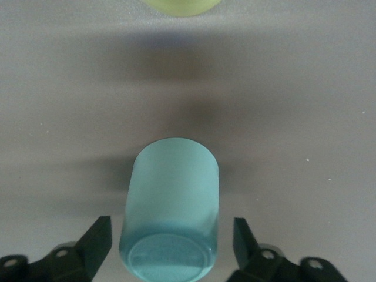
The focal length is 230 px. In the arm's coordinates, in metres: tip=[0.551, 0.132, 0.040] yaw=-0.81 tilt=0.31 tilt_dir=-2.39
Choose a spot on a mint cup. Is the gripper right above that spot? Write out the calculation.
Mint cup: pixel (171, 214)
Where the gripper would land: (174, 224)
Gap right in the picture ≈ 0.001 m
Gap up in the picture ≈ 0.036 m
Picture right, in the arm's axes = (cos(yaw), sin(yaw)) = (cos(-0.81), sin(-0.81)) = (0.689, -0.724)
Picture up, in the arm's axes = (-sin(yaw), cos(yaw)) = (0.724, 0.689)
Move = gap right × picture right + gap up × picture up = 0.001 × (0.689, -0.724) + 0.036 × (0.724, 0.689) = (0.027, 0.024) m
Goal = tip + move = (0.551, 0.132) + (0.027, 0.024) = (0.578, 0.156) m
Length of the move = √(0.027² + 0.024²) = 0.036 m
Lined up (within 0.02 m)? 0.036 ≥ 0.02, so no
